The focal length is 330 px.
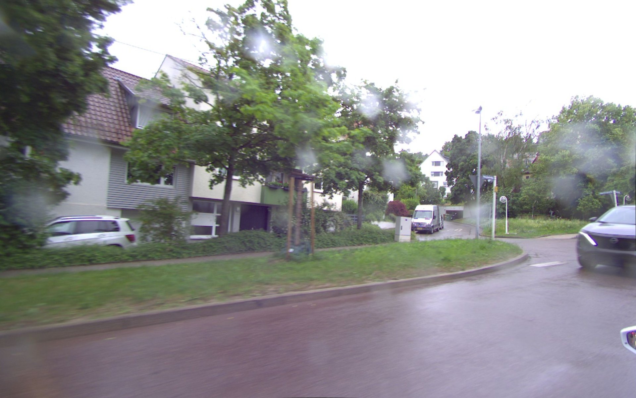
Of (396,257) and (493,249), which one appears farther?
(493,249)

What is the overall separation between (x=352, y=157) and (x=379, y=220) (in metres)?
16.5

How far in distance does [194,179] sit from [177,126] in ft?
22.4

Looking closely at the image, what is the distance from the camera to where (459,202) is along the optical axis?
6472 centimetres

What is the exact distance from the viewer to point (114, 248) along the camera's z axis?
31.2ft

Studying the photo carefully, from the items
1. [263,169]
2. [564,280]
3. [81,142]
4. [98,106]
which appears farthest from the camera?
[98,106]

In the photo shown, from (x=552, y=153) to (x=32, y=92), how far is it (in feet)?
146

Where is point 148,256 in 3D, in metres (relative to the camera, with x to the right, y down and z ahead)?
(-5.06, 1.56, 9.63)

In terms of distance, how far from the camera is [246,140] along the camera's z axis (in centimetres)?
1186

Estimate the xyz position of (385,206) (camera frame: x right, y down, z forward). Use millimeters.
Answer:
(7240, 492, 36255)

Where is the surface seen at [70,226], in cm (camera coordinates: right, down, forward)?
(-906, 86, 1184)

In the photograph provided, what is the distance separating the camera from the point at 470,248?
30.0 ft

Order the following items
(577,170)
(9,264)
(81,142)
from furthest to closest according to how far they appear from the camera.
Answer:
(577,170), (81,142), (9,264)

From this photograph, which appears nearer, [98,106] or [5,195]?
[5,195]

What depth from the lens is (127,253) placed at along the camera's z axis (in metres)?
9.45

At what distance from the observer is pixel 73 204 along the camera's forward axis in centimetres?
1381

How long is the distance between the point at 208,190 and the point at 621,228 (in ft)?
55.7

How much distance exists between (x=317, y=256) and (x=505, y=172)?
3920cm

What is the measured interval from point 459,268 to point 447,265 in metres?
0.26

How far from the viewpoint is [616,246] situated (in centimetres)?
767

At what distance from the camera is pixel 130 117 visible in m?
15.8

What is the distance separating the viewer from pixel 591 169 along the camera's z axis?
3283cm

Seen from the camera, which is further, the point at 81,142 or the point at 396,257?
the point at 81,142
